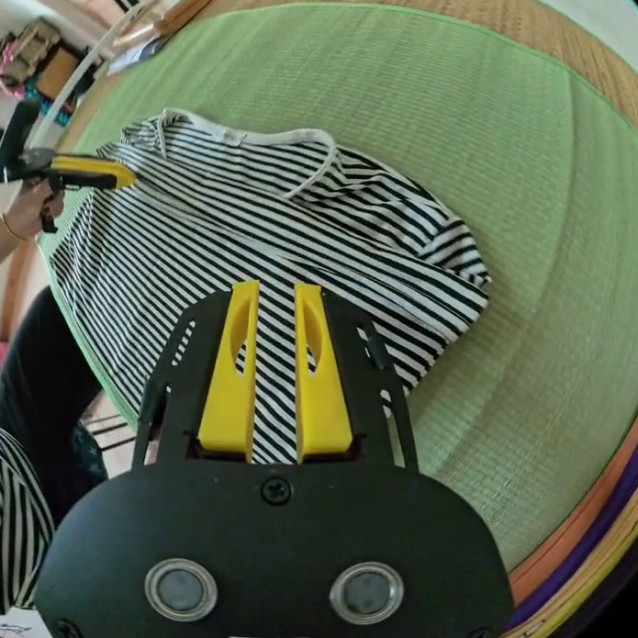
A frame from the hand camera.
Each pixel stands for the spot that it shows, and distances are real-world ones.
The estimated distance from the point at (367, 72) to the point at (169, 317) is 0.33 m.
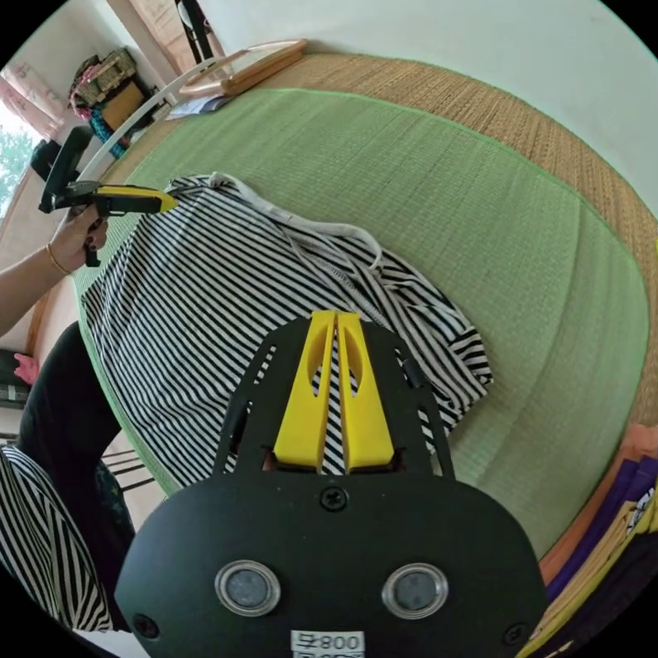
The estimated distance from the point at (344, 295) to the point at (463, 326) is 0.11 m.
